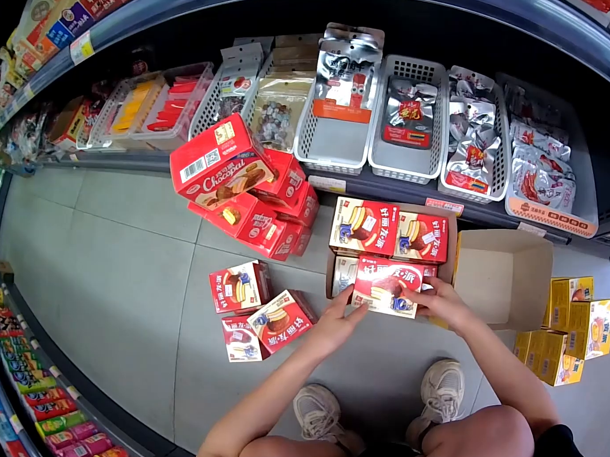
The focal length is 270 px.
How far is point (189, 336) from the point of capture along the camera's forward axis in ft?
2.187

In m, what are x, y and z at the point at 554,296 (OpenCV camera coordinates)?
(0.501, 0.134, 0.365)

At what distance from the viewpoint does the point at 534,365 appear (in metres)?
0.370

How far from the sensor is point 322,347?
0.316 meters

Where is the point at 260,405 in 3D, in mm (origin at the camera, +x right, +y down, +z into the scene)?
(-58, 208, 271)

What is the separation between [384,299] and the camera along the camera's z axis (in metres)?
0.406

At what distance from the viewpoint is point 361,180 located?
19.15 inches

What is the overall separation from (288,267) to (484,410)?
51.8 cm

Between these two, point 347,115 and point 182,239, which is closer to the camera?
point 347,115

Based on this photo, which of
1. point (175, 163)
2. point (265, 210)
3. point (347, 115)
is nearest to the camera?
point (175, 163)

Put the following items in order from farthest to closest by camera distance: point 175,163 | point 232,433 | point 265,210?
point 265,210 → point 175,163 → point 232,433

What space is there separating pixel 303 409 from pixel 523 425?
45.8cm

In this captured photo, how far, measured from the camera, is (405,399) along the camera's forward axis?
1.637 feet

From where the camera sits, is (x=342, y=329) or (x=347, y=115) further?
(x=347, y=115)

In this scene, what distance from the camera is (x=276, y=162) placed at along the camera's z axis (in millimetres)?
397

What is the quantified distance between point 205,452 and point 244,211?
33.4cm

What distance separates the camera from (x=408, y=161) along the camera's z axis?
1.518 feet

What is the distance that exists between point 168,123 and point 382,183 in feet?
1.549

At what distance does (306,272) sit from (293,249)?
10.9cm

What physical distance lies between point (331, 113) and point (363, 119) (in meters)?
0.063

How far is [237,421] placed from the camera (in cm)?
25.9

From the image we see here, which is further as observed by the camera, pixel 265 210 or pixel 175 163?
pixel 265 210

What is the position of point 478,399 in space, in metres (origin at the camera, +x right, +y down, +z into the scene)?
(0.409, 0.413, 0.463)
